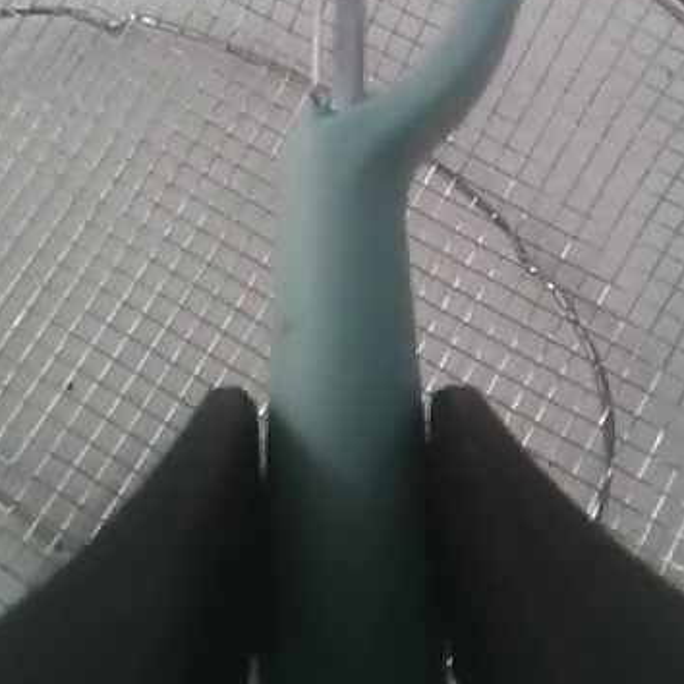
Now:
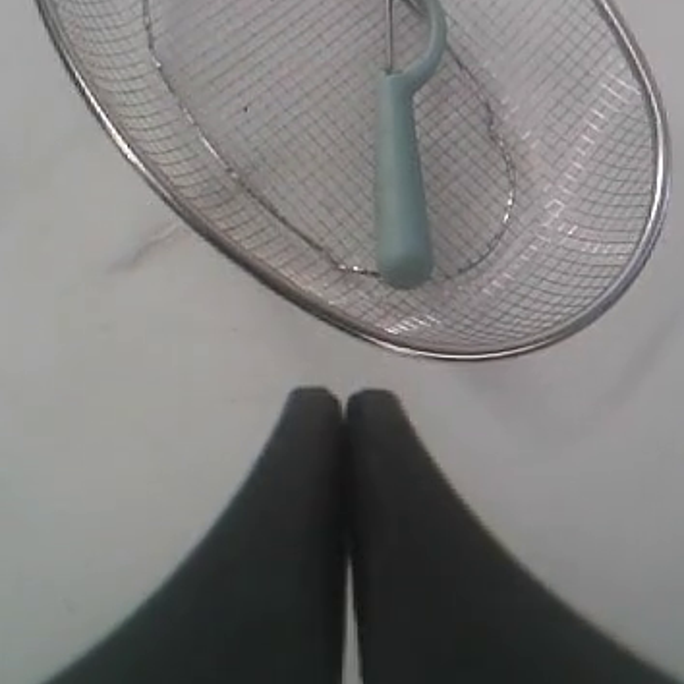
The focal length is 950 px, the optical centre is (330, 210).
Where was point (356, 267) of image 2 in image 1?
hidden
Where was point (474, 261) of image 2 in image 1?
hidden
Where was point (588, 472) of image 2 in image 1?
out of view
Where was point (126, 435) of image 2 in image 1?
out of view
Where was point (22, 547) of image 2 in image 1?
out of view
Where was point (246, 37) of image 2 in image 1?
[28, 246]
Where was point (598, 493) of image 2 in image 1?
out of view
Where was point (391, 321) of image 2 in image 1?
out of view
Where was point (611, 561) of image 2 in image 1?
out of view
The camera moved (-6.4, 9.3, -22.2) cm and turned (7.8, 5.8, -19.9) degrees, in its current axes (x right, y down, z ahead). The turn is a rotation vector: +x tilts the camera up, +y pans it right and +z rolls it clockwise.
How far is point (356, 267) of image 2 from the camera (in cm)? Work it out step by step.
In image 1: hidden, so can't triangulate
Depth ≈ 42.0 cm
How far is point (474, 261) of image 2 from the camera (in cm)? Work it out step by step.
In image 1: hidden, so can't triangulate
Depth ≈ 43.0 cm
